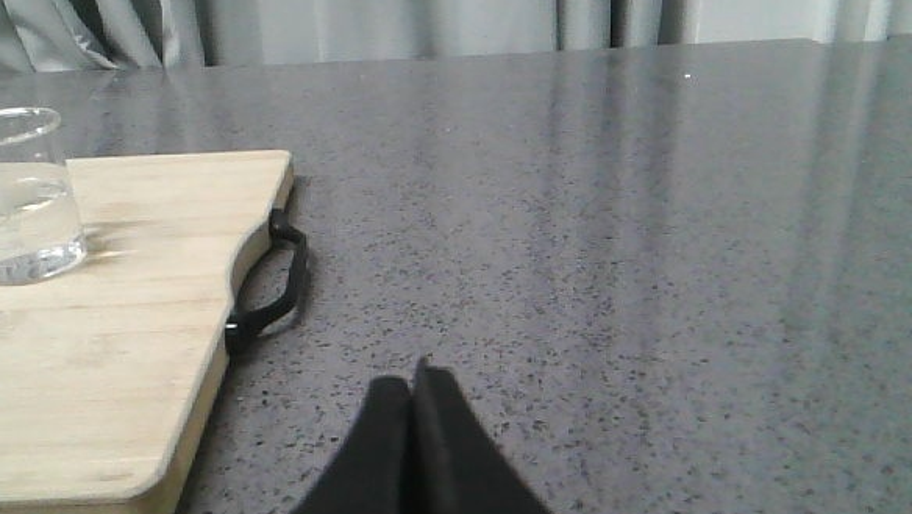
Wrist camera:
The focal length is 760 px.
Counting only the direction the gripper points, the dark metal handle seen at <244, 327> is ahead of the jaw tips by 156mm.
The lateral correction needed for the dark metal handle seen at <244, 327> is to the left.
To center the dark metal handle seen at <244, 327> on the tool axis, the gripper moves 63mm left and 67mm down.
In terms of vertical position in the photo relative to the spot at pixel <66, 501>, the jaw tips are further up.
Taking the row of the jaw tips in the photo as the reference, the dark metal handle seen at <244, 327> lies above it.
